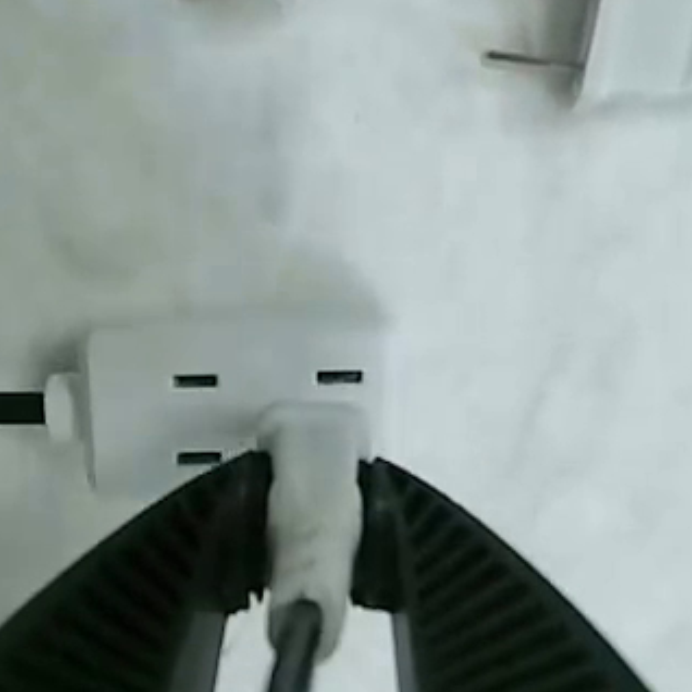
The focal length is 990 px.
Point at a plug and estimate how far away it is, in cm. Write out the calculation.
Position in the image: (307, 529)
Edge pixels: (266, 532), (362, 532)
Size in the image = 362 - 266 = 96 px
True size ~ 1.2 cm
Depth = focal length * true size / size in the image = 990 * 1.2 / 96 = 12.4 cm
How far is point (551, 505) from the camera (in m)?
0.17
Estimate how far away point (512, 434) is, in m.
0.17
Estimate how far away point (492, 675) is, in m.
0.09
